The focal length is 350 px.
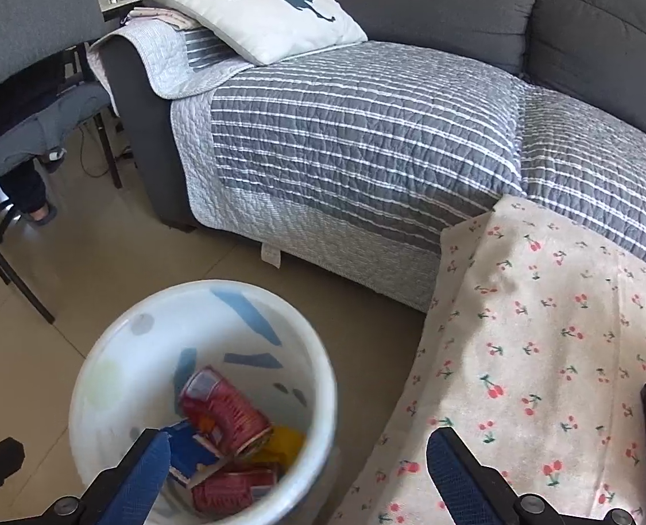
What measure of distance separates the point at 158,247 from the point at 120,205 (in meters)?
0.33

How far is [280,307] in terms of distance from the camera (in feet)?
0.79

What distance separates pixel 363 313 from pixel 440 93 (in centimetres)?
37.1

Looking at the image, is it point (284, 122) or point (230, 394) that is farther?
point (284, 122)

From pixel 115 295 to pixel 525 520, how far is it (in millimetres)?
824

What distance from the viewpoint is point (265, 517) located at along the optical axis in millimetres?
148

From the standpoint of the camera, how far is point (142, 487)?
0.07 m

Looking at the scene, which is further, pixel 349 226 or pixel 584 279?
pixel 349 226

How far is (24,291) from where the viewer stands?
59.2 centimetres

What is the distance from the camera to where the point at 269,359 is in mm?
306

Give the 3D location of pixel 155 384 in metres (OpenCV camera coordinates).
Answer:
(-0.153, 0.106, 0.282)

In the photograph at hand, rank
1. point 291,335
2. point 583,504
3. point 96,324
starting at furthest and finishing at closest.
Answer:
point 96,324, point 291,335, point 583,504

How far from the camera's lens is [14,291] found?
2.453ft

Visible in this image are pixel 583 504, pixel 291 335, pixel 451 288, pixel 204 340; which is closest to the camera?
pixel 583 504

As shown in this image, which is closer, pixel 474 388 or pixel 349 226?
pixel 474 388

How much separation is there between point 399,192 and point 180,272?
0.52 metres

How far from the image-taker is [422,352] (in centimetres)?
34.1

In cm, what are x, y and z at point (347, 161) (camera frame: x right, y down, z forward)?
(3.2, -13.0, 43.9)

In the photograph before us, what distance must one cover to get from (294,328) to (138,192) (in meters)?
1.03

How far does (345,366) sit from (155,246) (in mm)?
573

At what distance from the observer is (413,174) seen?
1.316ft

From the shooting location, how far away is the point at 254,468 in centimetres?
27.6

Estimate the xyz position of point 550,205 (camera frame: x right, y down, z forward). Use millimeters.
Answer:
(247, -75, 328)
